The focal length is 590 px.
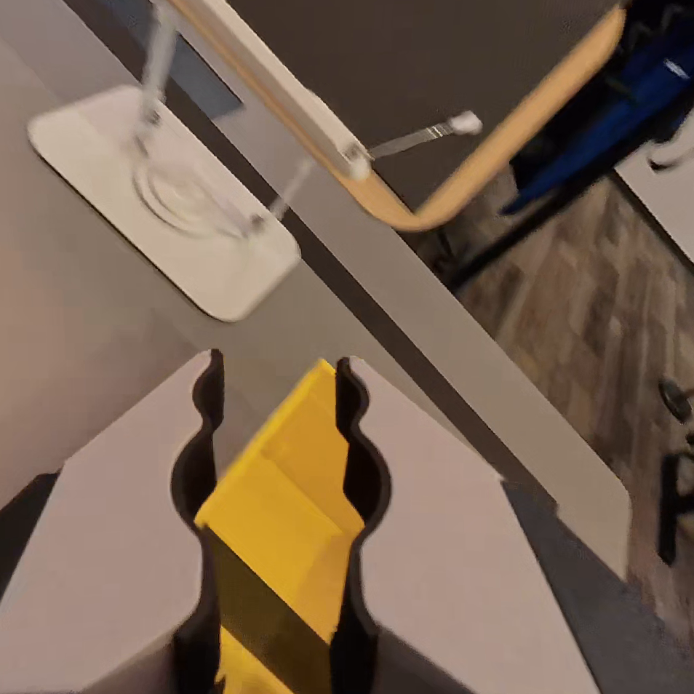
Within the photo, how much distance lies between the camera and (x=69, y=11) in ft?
1.91

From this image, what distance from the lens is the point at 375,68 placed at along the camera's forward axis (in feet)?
1.40

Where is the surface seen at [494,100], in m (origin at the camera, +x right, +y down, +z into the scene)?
(0.095, -0.164, 0.446)

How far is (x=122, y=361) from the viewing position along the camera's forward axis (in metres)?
0.41

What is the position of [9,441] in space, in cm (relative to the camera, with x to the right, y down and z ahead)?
(-21.1, 6.0, 33.2)

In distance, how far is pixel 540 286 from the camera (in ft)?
9.34

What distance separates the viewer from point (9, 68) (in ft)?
1.62

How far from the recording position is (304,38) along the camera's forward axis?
415 mm

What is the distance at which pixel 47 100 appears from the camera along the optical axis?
502 mm

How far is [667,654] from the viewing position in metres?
0.07

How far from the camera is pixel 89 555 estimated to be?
73 mm
